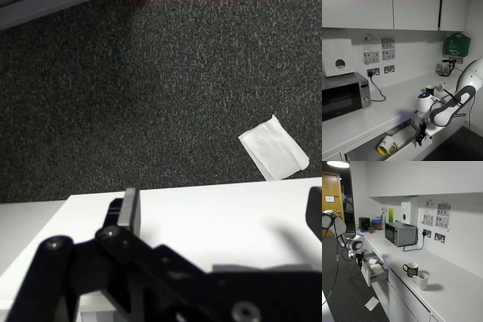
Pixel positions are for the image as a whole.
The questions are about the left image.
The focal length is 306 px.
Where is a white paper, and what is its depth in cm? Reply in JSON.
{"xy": [275, 150], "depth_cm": 97.5}
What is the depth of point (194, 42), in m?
0.920
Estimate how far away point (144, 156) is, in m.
1.015
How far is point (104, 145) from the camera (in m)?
1.009
